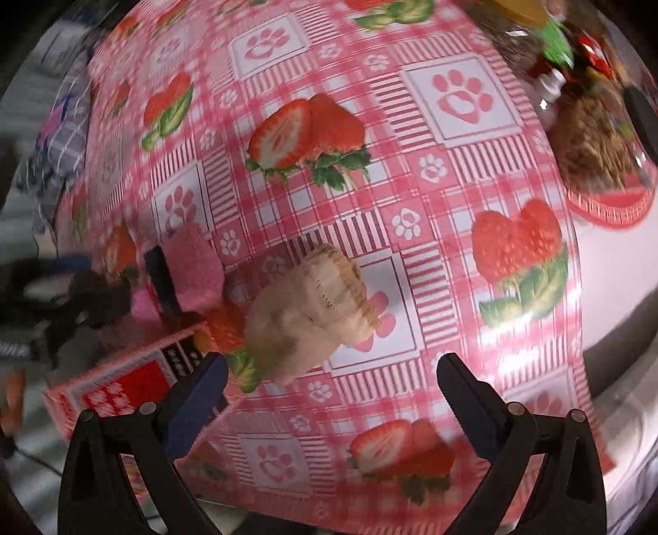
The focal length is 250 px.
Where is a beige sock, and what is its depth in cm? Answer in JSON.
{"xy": [309, 317], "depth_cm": 11.9}
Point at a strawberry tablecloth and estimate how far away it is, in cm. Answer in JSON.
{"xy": [411, 164], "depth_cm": 14.4}
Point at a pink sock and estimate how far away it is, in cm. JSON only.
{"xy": [193, 267], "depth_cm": 16.1}
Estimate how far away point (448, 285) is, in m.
0.150
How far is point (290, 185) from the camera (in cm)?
16.3
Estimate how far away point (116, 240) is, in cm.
21.4
